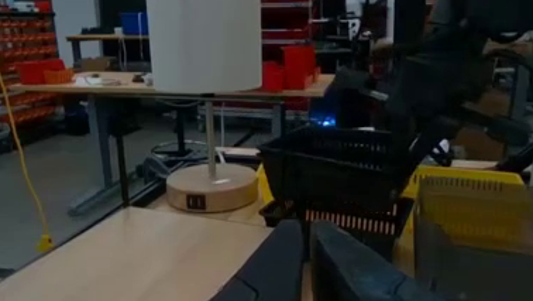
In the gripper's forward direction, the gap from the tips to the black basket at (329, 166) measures 13.8in.
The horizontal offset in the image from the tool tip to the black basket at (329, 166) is 1.9in right.
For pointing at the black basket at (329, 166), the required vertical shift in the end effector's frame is down.
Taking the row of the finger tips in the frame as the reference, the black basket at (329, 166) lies above it.
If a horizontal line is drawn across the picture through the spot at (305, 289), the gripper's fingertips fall above it.
